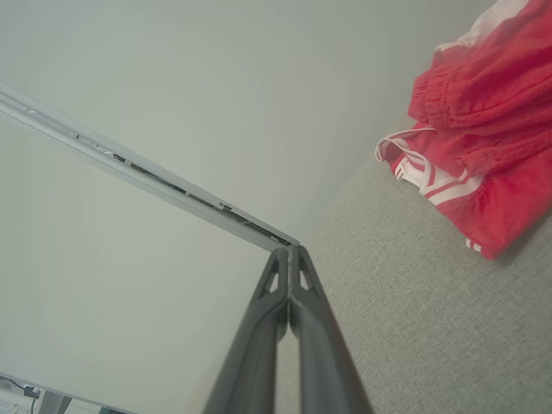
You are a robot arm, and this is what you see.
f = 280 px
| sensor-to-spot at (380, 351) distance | 204mm. |
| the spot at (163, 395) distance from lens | 989mm. |
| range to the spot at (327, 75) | 663mm. |
